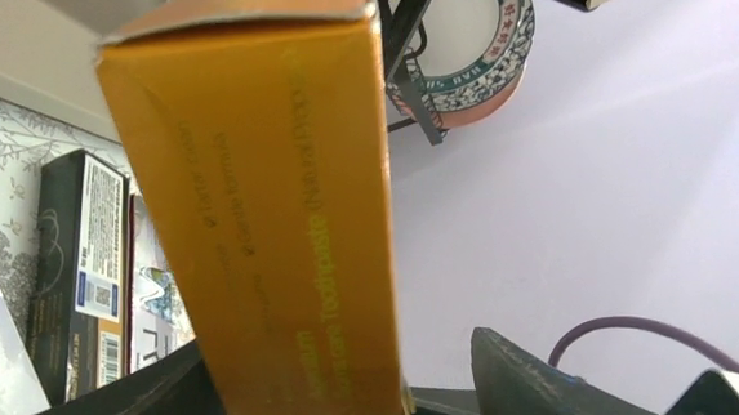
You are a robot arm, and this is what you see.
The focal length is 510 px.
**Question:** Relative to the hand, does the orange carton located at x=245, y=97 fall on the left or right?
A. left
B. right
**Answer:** A.

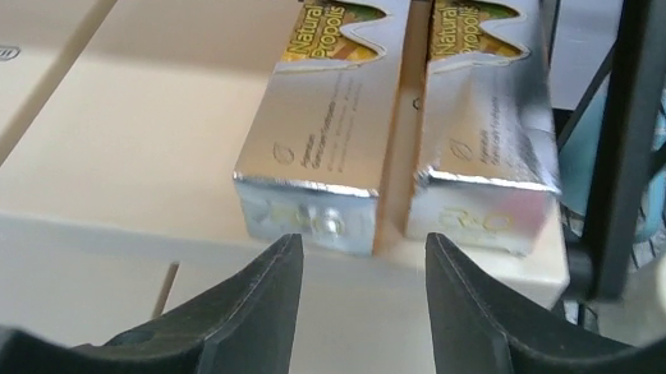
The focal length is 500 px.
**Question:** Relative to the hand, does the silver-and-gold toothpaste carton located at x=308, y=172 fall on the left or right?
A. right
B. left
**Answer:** B.

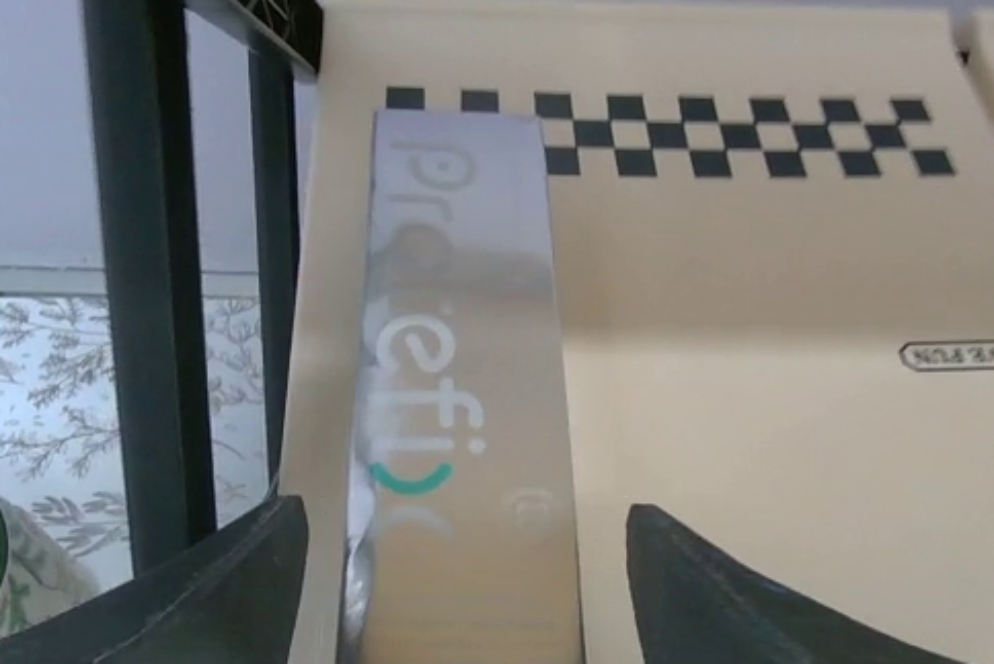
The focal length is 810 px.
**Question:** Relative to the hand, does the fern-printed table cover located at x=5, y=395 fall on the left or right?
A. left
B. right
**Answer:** A.

